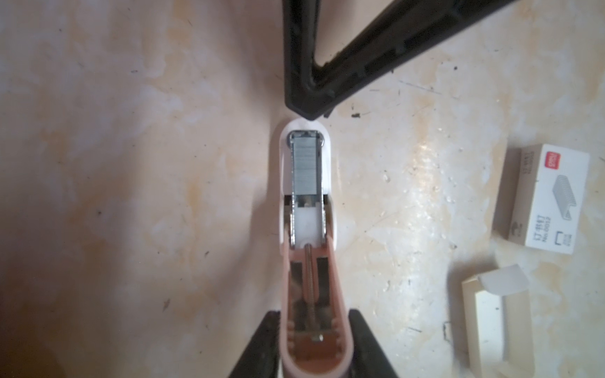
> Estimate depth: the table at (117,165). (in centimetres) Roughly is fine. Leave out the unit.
13
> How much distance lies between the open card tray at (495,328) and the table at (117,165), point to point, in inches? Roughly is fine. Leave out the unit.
9
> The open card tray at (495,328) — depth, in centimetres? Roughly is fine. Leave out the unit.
14
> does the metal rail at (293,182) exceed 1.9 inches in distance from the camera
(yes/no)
yes
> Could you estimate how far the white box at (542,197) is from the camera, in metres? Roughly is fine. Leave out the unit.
0.12
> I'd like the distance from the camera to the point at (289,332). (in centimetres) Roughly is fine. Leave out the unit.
8
